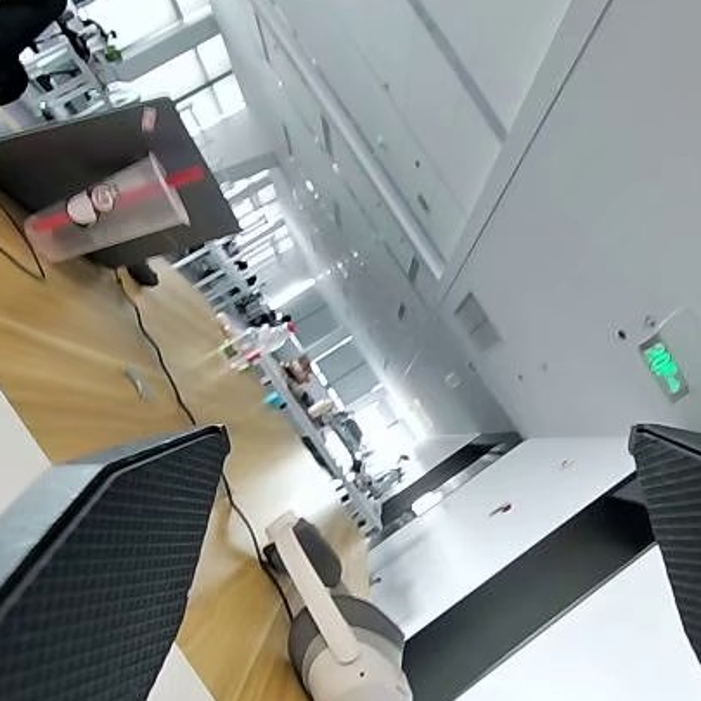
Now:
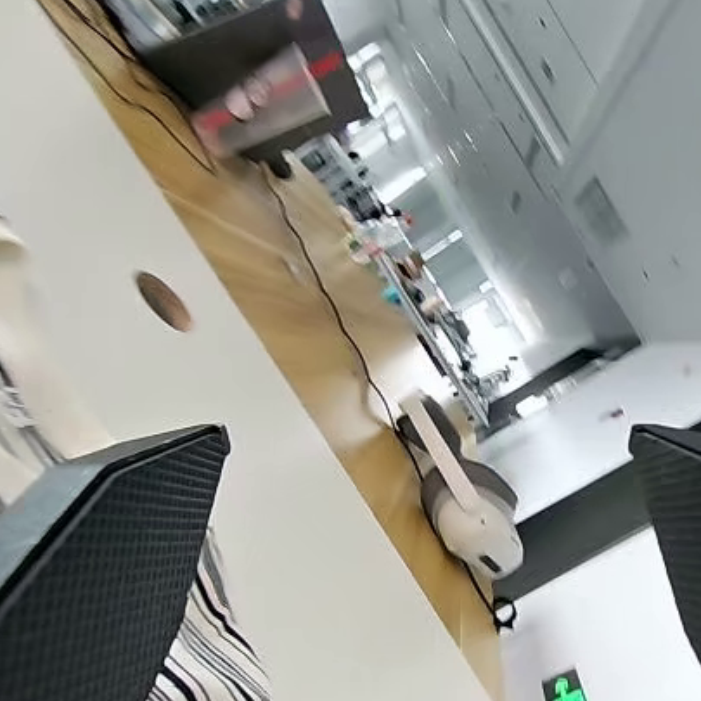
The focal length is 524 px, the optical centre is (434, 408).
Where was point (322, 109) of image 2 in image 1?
[180, 218]
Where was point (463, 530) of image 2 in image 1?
[338, 688]
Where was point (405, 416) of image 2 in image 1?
[273, 545]
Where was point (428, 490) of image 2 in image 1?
[298, 635]
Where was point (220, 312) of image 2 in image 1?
[5, 448]
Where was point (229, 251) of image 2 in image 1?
[44, 368]
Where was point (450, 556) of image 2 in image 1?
out of view
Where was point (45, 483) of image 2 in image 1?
on the gripper
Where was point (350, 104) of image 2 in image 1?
[215, 215]
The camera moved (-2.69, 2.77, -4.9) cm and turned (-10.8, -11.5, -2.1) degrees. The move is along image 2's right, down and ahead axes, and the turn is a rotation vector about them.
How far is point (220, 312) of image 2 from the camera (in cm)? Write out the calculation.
Same point in image 1: (5, 448)
Lens distortion: small
Corrected for the turn = (5, 448) rotated by (10.8, 11.5, 2.1) degrees = (157, 338)
Parallax in x = 157 - 220 = -63 px
Pixels from centre = 157 - 434 = -277 px
Depth = (focal length · move right - pixels from centre · move ahead) / parallax = (524 · (-2.69) - (-277) · (-4.9)) / (-63) = (-1409.56 - 1357.3) / (-63) = -2766.86 / (-63) = 43.9 cm
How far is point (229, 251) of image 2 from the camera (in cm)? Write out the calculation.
Same point in image 1: (44, 368)
Lens distortion: small
Corrected for the turn = (44, 368) rotated by (10.8, 11.5, 2.1) degrees = (182, 265)
Parallax in x = 182 - 229 = -47 px
Pixels from centre = 182 - 434 = -252 px
Depth = (focal length · move right - pixels from centre · move ahead) / parallax = (524 · (-2.69) - (-252) · (-4.9)) / (-47) = (-1409.56 - 1234.8) / (-47) = -2644.36 / (-47) = 56.3 cm
